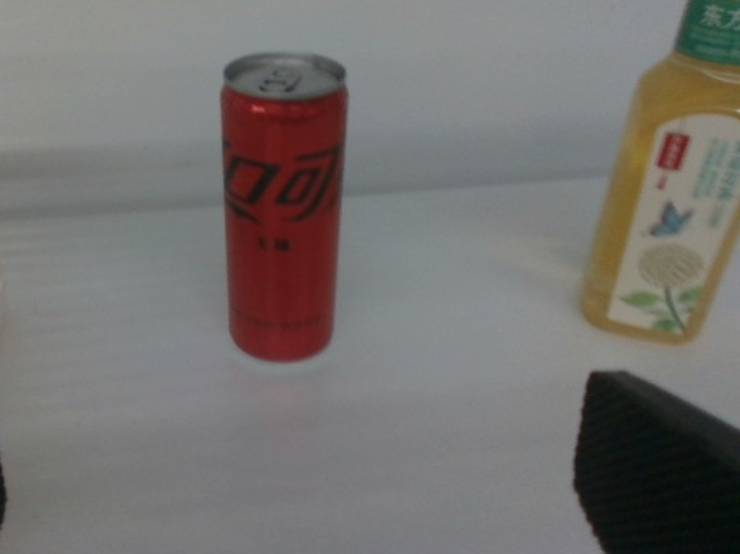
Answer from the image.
the red can depth along approach from the gripper tips: 20.9 centimeters
